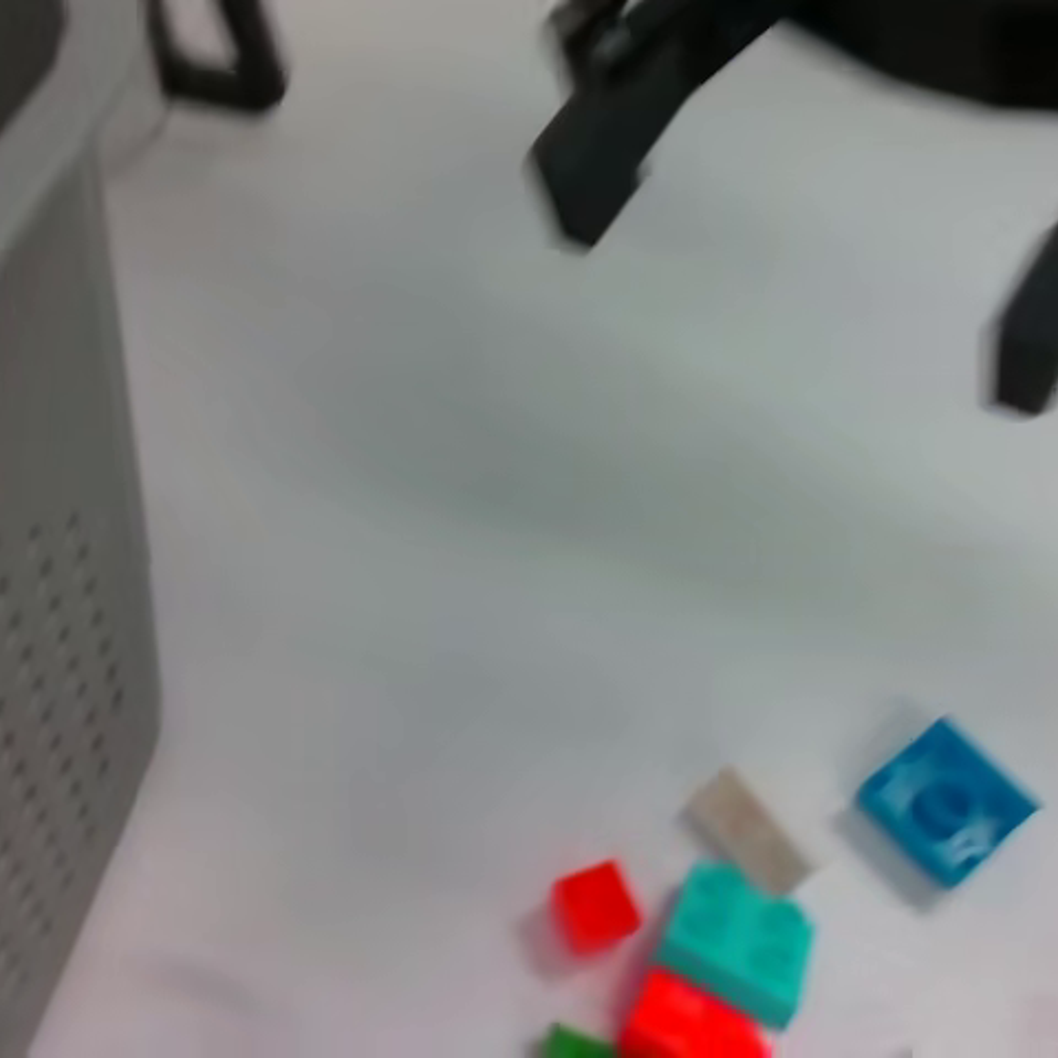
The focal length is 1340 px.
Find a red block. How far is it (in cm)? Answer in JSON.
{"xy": [596, 913], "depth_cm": 30.0}
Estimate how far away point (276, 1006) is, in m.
0.290
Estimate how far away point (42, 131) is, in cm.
16.1
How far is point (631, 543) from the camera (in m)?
0.376
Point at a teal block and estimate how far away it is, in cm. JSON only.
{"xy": [739, 942], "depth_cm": 29.4}
